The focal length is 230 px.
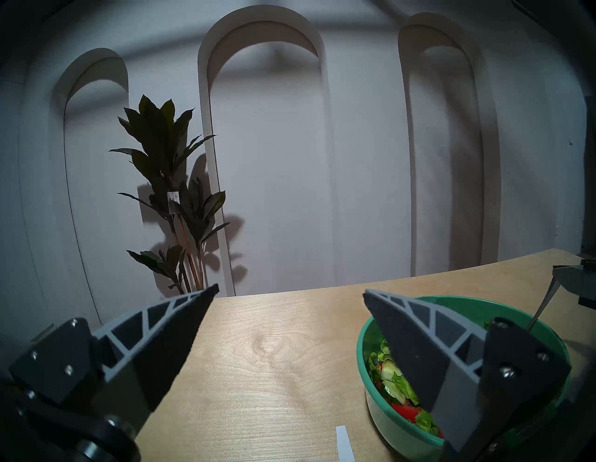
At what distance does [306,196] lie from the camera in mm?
1615

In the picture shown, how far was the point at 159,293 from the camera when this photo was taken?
1.69m

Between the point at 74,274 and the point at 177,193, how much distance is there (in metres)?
1.28

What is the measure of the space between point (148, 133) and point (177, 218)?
48.5cm

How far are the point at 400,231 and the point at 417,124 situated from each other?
812 millimetres

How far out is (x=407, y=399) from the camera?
0.655 feet

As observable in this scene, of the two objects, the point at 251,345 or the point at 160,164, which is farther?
the point at 160,164

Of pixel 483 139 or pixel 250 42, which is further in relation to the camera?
pixel 483 139

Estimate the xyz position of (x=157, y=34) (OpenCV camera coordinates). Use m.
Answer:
(-0.890, -1.272, 1.189)

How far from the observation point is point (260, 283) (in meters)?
1.72

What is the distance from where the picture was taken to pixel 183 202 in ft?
4.21

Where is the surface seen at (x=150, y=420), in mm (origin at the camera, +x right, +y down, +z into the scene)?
(-174, 233, 220)

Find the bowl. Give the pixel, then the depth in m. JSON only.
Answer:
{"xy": [387, 419], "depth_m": 0.152}

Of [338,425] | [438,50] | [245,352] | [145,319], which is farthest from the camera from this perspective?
[438,50]

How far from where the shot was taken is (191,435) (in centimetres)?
20.7

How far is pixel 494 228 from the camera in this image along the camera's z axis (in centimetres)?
155.5

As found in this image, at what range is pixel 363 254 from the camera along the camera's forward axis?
59.91 inches

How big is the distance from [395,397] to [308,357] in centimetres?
15.1
